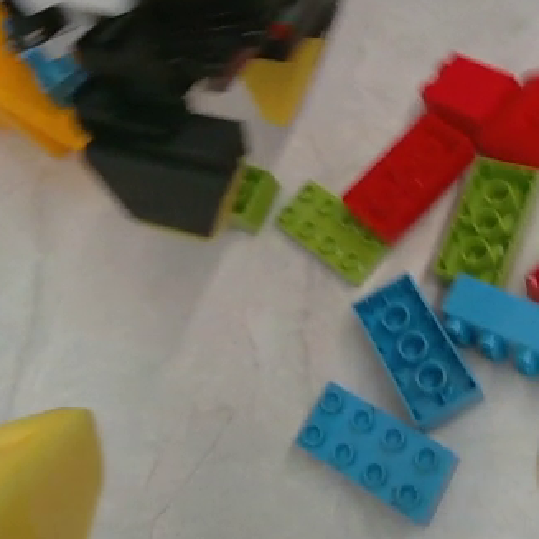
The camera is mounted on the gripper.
1. If the photo is revealed on screen with a downward wipe, which of the lime green brick at pixel (498, 196) or the blue brick at pixel (388, 459) shows up first?
[1] the blue brick
[2] the lime green brick
[2]
2. After rotating the image 180 degrees, would the lime green brick at pixel (498, 196) be shown lower than the blue brick at pixel (388, 459)?
[1] yes
[2] no
[1]
3. If a tracker's offset is estimated x minus true x (rightward positive), and it put the estimate on the blue brick at pixel (388, 459) when the truth was the lime green brick at pixel (498, 196), is the offset positive or negative?
[1] positive
[2] negative
[2]
4. Suppose another picture is butted against this photo's right edge. Is the blue brick at pixel (388, 459) nearer that shared border than the opposite edge?
[1] no
[2] yes
[2]
